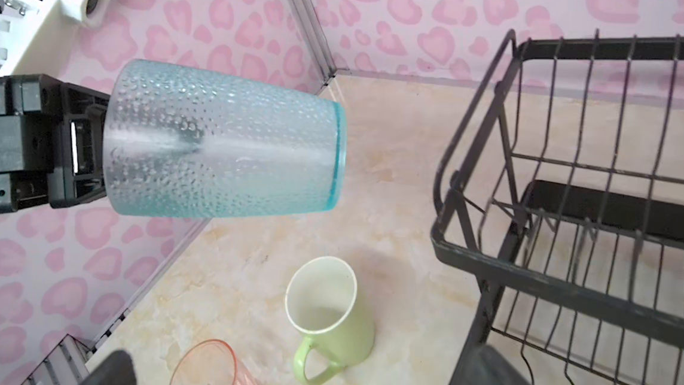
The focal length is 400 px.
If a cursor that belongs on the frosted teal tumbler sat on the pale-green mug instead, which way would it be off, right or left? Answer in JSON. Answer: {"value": "right"}
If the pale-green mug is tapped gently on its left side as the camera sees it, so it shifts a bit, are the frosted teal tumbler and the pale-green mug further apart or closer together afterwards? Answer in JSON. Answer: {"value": "further apart"}
